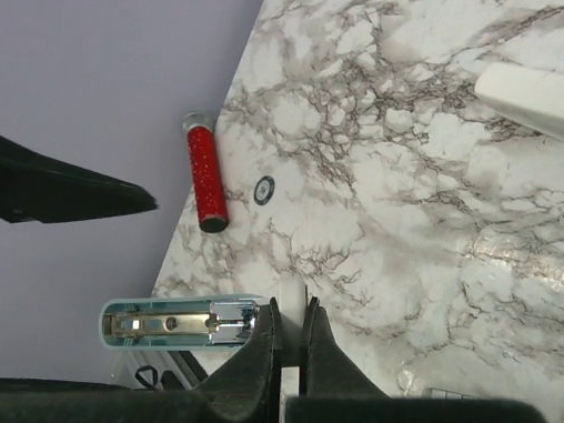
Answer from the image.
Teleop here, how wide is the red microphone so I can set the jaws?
40 millimetres
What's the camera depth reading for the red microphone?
682 millimetres
